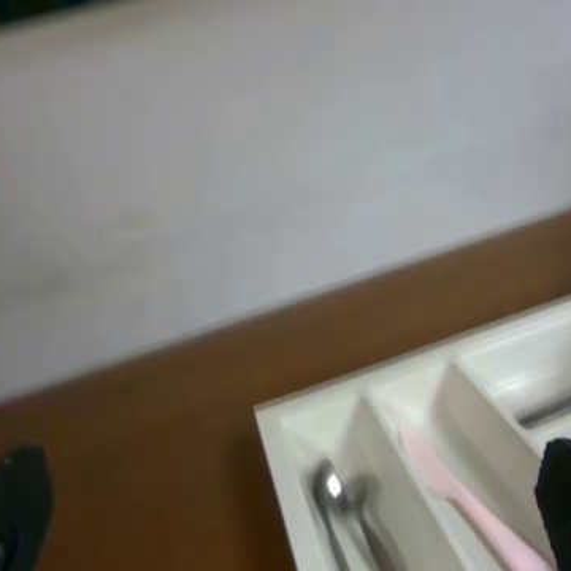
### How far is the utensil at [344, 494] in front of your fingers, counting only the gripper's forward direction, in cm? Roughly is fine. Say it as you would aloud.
twenty-two centimetres

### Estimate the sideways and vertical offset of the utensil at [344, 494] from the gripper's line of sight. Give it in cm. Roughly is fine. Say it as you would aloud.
right by four centimetres, then down by twenty-five centimetres

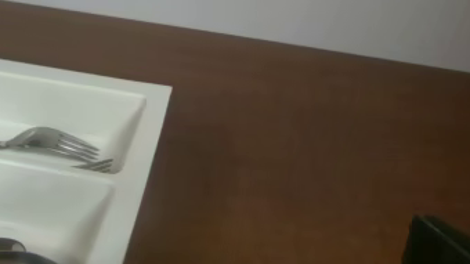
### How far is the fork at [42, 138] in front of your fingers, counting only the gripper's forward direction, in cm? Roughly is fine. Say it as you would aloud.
twenty-three centimetres

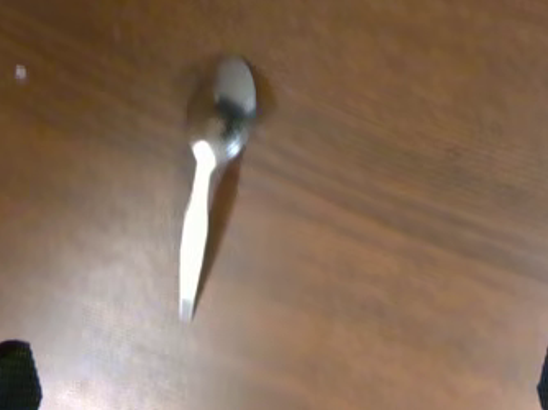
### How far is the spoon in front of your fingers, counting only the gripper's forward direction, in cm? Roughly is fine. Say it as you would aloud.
fourteen centimetres

